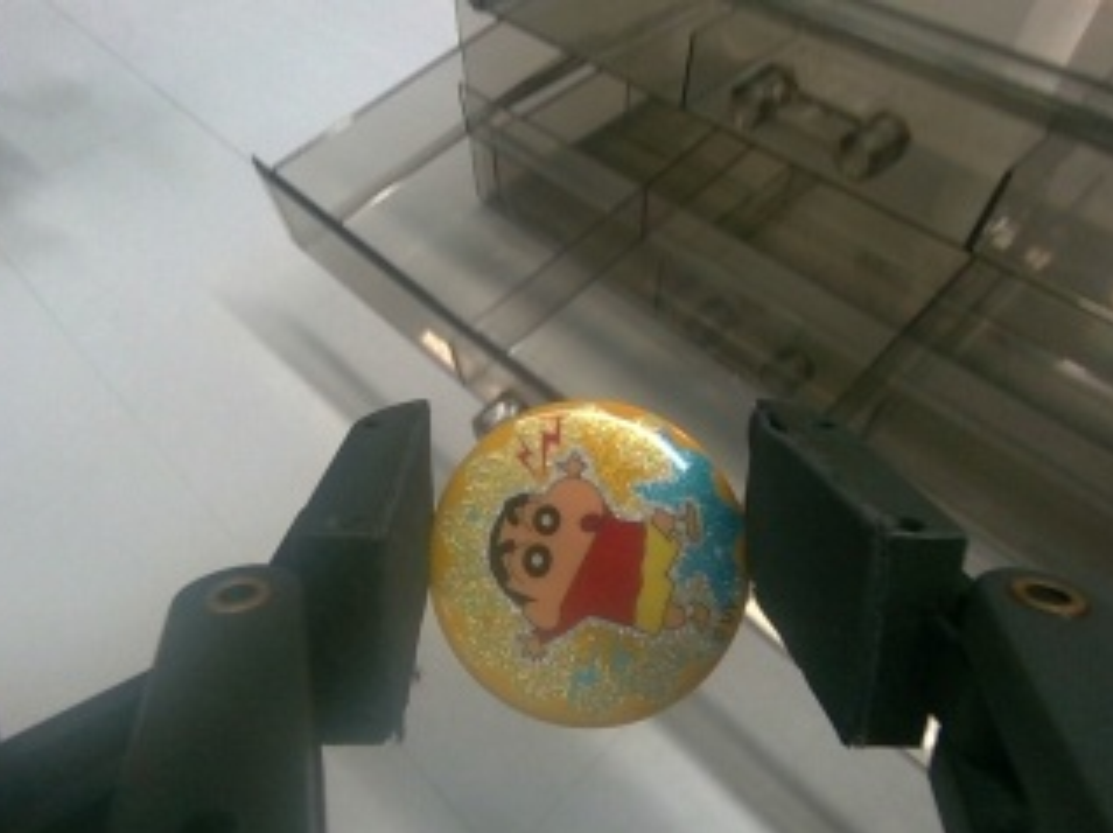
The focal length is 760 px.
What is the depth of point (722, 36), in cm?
16.0
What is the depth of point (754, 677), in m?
0.173
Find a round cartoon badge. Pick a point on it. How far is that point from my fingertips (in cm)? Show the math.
Where the fingertips would meet: at (583, 463), depth ≈ 11.2 cm
Round cartoon badge: at (589, 568), depth ≈ 8.6 cm
Forward = object depth − fingertip depth = 8.6 − 11.2 = -2.6 cm
Right of the fingertips ≈ -0.1 cm
Down from the fingertips ≈ 1.0 cm
Straight-line distance = √(forward² + right² + down²) = √((-2.6)² + (-0.1)² + 1.0²) = 2.8 cm
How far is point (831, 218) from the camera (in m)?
0.167
